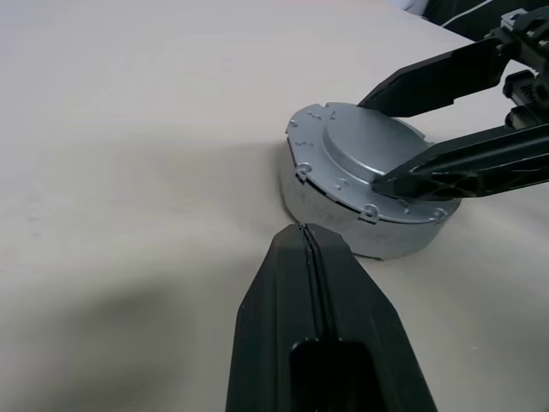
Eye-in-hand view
Determine whether the motor housing seen at (359, 224) is positioned farther from the camera than the point at (273, 198). Format: JSON
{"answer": false}
Determine whether the point at (382, 153) is positioned farther from the camera than the point at (455, 151). Format: JSON
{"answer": true}
Determine whether the point at (401, 138) is positioned farther from the camera than the point at (323, 183). Format: JSON
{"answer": true}
Estimate the real-world distance between the motor housing seen at (359, 224) and the point at (419, 268). Report lengths in millimetres. Format: JSON
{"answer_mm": 48}
Camera-to-point at (419, 268) range? Report lengths in millimetres. Format: JSON
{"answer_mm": 165}
